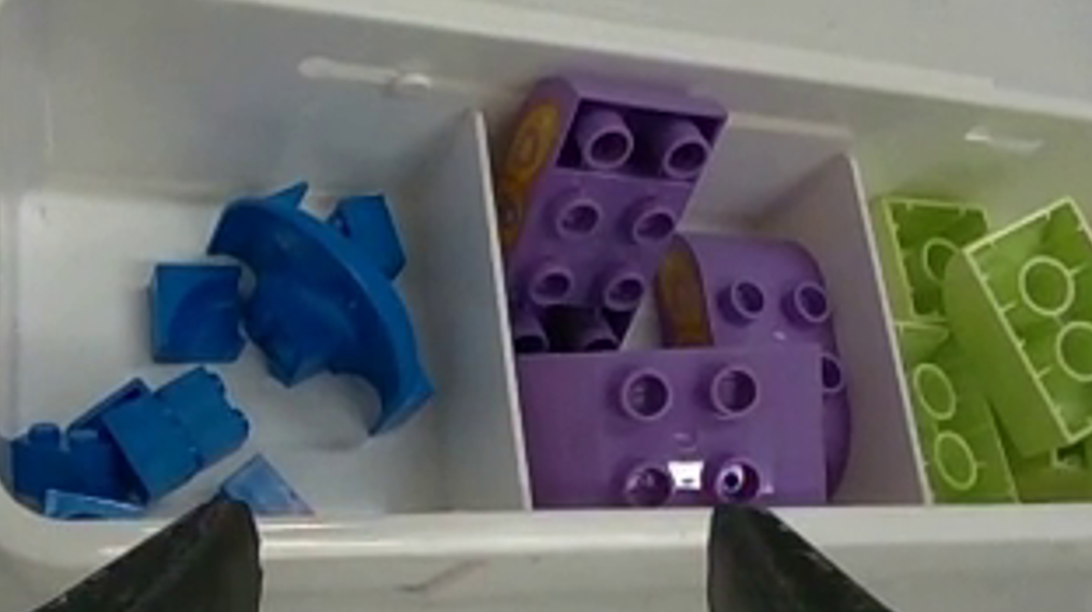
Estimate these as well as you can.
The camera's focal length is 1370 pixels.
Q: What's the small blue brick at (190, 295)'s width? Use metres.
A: 0.016
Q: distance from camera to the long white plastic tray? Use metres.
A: 0.236
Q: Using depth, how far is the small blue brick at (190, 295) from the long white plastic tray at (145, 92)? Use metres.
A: 0.037
